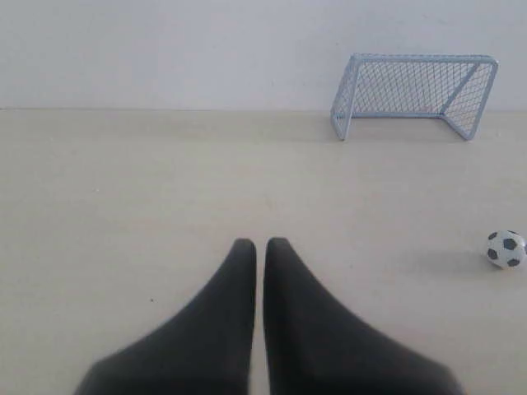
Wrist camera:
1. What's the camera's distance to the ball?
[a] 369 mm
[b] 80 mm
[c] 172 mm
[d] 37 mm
a
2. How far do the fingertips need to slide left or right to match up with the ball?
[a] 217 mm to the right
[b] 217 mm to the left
a
